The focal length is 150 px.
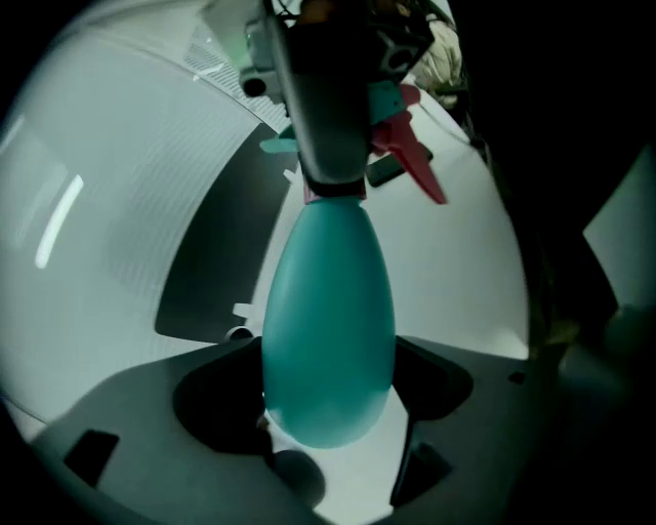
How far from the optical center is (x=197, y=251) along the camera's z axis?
0.316 m

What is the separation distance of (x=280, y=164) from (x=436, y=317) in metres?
0.670

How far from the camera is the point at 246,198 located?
1.406ft

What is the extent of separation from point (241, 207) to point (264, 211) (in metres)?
0.083

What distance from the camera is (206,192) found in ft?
1.181

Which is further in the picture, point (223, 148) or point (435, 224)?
point (223, 148)

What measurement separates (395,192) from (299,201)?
30.6cm

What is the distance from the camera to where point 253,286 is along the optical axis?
1.440 feet

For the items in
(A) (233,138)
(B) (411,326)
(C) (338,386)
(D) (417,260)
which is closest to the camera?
(C) (338,386)

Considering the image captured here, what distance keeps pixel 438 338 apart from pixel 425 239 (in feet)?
0.465

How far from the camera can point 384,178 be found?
290mm

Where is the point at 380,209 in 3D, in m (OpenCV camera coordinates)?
(0.101, -0.103, 0.282)

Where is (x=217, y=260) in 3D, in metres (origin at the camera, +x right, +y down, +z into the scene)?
(-0.292, -0.005, 0.358)

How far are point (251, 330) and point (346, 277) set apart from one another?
0.304 m

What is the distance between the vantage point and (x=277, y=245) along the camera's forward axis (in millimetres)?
461

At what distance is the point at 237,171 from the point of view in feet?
1.315

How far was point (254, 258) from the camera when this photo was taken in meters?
0.448

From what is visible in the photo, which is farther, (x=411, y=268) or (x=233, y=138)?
(x=233, y=138)

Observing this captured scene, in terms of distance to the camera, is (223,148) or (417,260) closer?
(417,260)

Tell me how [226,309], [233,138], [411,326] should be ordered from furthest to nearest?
[233,138] → [226,309] → [411,326]

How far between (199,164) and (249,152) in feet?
0.563

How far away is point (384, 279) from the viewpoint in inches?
2.48

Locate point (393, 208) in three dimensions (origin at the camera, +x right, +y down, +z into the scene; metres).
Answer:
(0.120, -0.100, 0.266)
